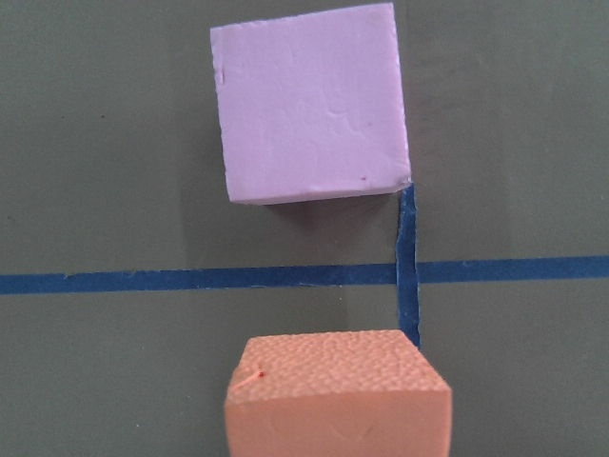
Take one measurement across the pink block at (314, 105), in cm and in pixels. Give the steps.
Actual size ≈ 6.1 cm
Edge pixels: (220, 115), (401, 96)
Size in pixels = √((401 − 220)² + (115 − 96)²) = 182 px
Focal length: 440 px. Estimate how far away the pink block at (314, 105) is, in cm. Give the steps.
Distance from the camera = focal length × actual size / size in pixels = 440 × 6.1 / 182 = 14.7 cm
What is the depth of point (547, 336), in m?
0.200
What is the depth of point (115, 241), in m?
0.217
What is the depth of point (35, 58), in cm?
21.8
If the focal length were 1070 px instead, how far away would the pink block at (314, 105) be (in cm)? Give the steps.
Distance from the camera = focal length × actual size / size in pixels = 1070 × 6.1 / 182 = 35.9 cm
